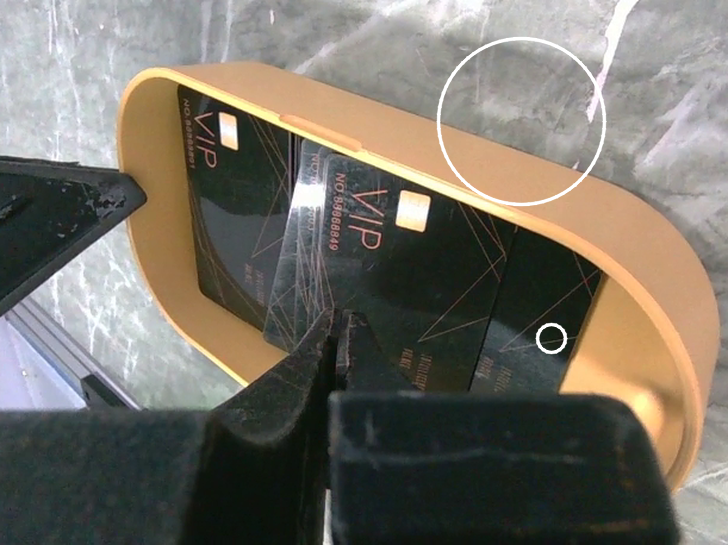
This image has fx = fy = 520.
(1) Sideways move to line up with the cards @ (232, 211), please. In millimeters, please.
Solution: Left by 41 mm
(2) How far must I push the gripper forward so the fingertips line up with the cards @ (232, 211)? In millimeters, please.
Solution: 46 mm
